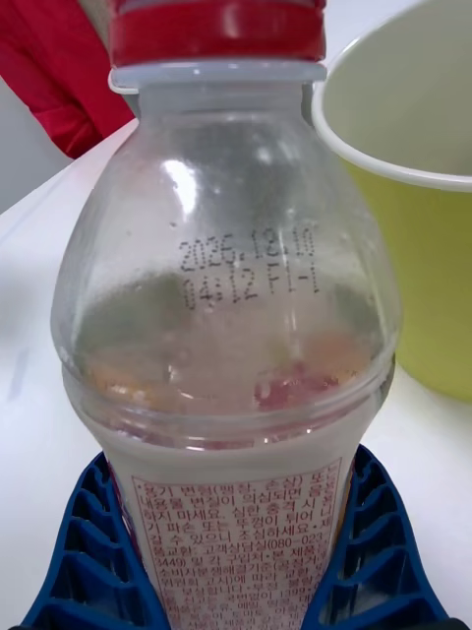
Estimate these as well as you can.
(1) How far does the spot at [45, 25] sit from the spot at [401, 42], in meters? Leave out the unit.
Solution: 0.868
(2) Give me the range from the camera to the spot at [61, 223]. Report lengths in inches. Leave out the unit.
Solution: 28.4
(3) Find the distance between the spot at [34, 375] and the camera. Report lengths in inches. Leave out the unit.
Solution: 18.5
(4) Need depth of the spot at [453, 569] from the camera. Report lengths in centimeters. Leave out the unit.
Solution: 24.5
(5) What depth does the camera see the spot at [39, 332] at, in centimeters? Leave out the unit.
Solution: 52.3
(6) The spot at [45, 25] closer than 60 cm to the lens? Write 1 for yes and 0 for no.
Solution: 0
